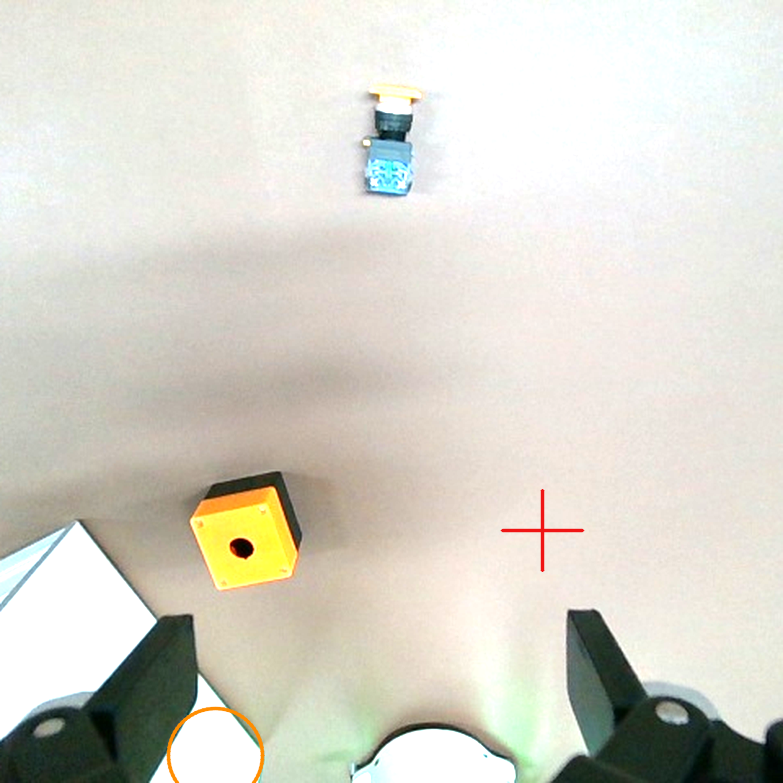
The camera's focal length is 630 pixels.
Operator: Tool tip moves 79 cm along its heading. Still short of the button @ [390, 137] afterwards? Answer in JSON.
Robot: {"result": false}
